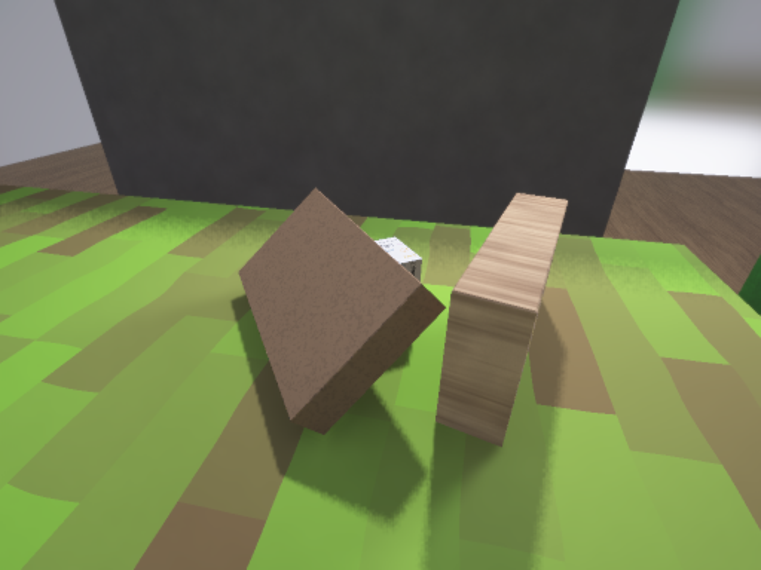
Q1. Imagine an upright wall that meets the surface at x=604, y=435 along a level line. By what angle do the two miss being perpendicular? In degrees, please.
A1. 0

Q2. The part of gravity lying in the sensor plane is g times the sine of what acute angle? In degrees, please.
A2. 59

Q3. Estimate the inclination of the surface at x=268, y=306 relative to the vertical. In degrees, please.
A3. 49

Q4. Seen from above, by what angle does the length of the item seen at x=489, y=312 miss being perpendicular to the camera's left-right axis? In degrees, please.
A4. 26

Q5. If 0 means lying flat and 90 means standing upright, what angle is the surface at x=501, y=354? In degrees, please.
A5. 90

